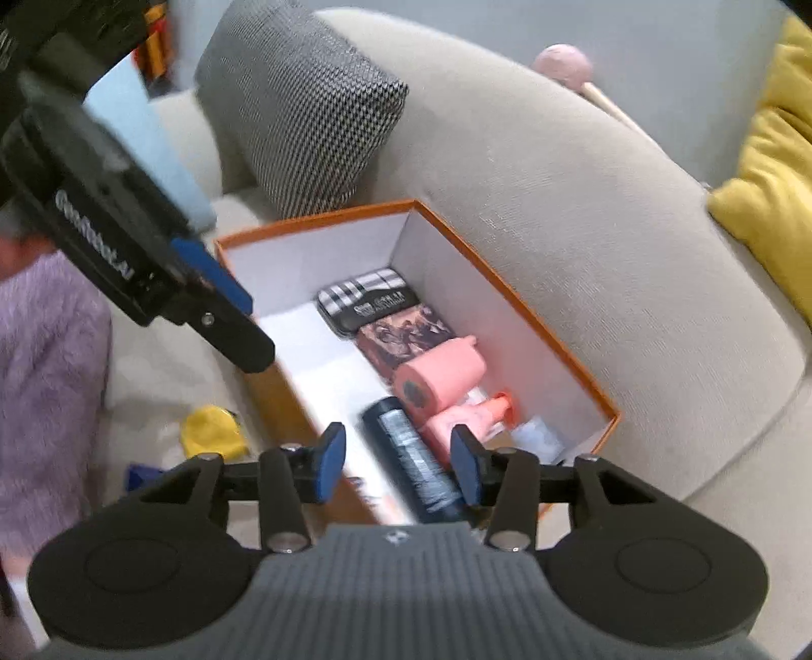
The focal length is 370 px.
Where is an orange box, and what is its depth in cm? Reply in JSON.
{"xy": [513, 300], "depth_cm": 31.3}
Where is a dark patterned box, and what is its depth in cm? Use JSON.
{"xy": [406, 330], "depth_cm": 37.4}
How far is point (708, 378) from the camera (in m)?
0.243
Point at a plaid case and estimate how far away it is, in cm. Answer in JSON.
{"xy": [366, 297], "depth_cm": 38.9}
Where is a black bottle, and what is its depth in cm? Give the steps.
Pixel: (411, 457)
Edges: (392, 479), (432, 453)
Size in pixels = sqrt((432 - 392)^2 + (479 - 453)^2) = 48 px
Actual size: about 3.9 cm
Depth = focal length * actual size / size in pixels = 370 * 3.9 / 48 = 30.1 cm
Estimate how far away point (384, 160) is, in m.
0.406
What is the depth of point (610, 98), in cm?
35.2
